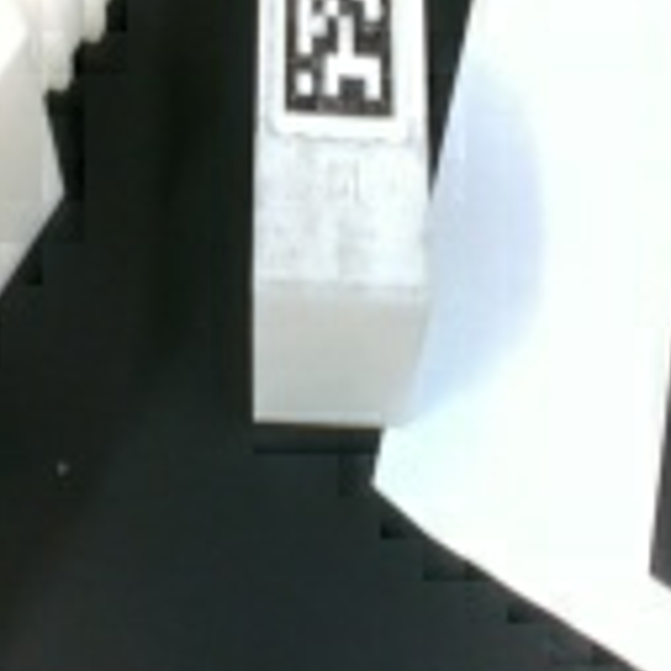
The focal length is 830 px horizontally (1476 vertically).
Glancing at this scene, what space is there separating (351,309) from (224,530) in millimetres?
37

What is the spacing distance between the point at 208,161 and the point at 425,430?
0.056 meters

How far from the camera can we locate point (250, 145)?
17.9cm

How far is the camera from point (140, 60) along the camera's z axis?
18.3 cm

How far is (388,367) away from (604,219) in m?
0.059

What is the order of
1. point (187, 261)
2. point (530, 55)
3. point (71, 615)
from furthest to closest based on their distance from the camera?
point (530, 55), point (187, 261), point (71, 615)

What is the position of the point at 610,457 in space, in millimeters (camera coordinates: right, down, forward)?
(54, 14, 166)

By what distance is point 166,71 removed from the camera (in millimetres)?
182

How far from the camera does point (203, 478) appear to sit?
0.159 metres

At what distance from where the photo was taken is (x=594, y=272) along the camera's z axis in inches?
6.98

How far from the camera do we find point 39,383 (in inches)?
6.33

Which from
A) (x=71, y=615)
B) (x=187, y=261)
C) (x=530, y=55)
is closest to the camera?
(x=71, y=615)

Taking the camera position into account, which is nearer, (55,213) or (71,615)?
(71,615)

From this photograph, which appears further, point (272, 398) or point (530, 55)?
point (530, 55)

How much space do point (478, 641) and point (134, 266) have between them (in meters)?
0.080

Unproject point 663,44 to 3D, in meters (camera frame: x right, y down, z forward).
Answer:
(0.074, -0.037, 0.194)

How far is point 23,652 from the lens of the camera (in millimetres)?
147

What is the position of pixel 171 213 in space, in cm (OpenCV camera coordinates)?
(-3.4, -1.4, 17.3)

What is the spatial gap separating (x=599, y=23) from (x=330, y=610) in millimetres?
100

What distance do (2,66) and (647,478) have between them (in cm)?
12.8

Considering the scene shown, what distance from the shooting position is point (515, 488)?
6.43 inches

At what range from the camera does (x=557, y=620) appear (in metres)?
0.157
